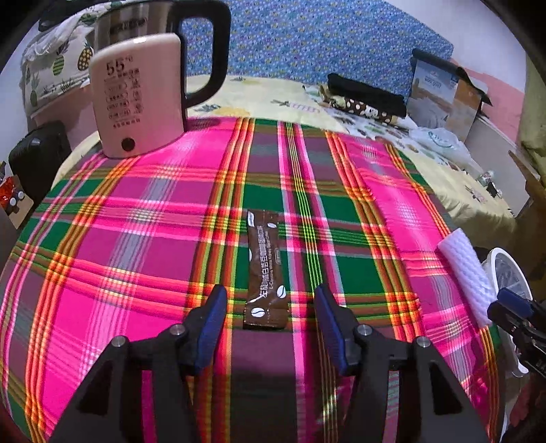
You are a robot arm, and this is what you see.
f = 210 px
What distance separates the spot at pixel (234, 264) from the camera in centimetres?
It's about 14.2 cm away.

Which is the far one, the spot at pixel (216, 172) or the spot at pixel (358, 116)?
The spot at pixel (358, 116), I'd say.

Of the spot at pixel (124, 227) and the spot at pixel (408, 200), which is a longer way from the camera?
The more distant is the spot at pixel (408, 200).

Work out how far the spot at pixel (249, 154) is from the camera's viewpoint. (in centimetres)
The depth is 23.8 cm.

